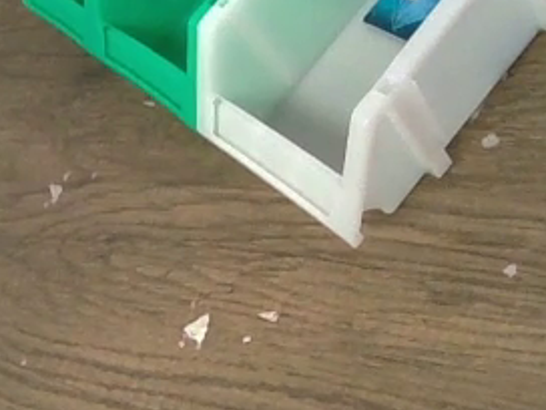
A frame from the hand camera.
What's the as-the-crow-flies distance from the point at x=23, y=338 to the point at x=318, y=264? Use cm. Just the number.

19.6

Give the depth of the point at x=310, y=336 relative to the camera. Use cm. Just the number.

38.2

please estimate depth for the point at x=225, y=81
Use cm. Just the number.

41.3

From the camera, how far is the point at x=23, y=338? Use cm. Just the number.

46.9

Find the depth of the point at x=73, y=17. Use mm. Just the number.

532

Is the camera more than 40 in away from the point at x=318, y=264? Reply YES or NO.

NO

